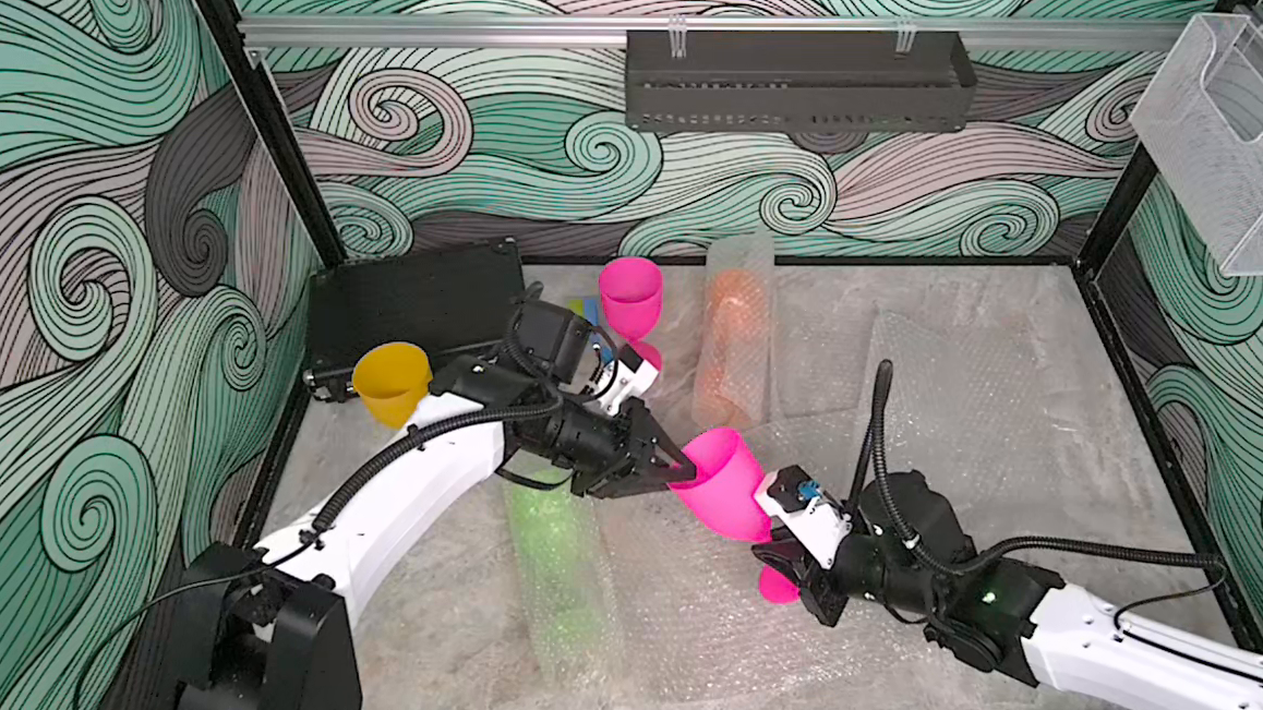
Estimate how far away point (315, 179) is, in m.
1.162
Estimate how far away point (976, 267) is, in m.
1.237
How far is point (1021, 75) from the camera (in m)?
1.040
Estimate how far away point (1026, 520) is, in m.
0.944
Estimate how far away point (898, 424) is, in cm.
99.8
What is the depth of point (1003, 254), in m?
1.280
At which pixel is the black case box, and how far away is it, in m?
(466, 299), 1.204 m
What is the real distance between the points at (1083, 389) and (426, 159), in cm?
97.0
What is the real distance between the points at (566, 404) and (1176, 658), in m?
0.483
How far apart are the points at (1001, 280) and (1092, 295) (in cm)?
16.9
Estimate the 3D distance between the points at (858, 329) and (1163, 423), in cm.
43.6
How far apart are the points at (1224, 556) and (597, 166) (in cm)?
96.5
